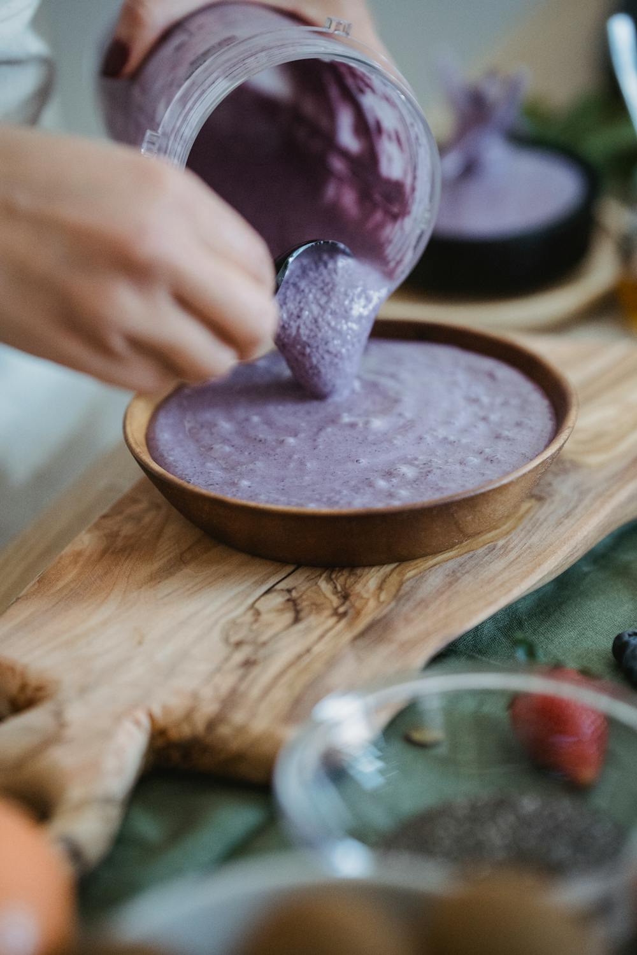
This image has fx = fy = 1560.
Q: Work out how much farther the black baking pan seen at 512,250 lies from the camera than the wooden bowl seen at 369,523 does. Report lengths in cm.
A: 28.5 centimeters
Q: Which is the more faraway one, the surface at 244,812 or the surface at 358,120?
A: The surface at 358,120
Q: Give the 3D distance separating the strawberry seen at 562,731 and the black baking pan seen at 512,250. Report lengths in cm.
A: 43.0 centimeters
